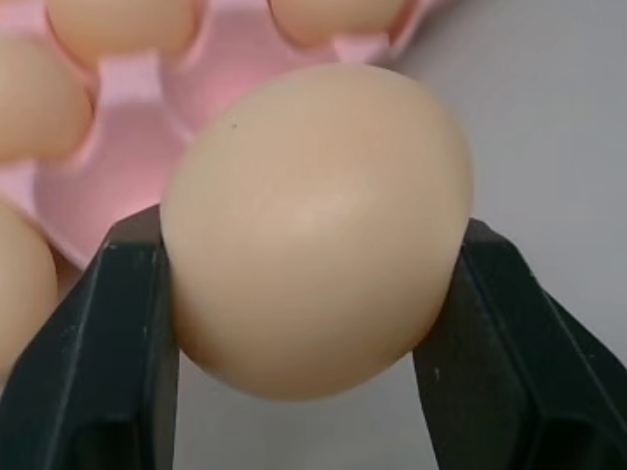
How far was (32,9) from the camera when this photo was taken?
0.188 metres

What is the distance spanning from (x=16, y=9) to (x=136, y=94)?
0.052 m

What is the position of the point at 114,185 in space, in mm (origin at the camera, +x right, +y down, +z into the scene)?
(-54, -13, 179)

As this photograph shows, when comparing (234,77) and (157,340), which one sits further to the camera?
(234,77)

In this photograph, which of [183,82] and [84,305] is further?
[183,82]

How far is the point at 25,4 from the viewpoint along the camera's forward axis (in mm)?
190

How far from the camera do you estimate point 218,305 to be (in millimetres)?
79

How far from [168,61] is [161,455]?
0.139m

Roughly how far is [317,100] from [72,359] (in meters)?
0.043

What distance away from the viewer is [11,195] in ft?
0.510

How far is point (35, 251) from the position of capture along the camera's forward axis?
5.99 inches

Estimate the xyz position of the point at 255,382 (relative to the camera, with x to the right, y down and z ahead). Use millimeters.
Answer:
(-7, 17, 83)

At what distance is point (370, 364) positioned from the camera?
83 mm

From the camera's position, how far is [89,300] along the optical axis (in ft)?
0.234

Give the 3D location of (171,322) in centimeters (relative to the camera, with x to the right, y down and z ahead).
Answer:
(-1.7, 1.1, 8.2)

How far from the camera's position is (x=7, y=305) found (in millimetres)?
144

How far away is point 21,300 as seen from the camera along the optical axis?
0.146 meters

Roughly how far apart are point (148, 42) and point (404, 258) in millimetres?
132

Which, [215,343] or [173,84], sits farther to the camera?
[173,84]

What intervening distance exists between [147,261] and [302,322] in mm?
19

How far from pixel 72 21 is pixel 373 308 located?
0.465 feet
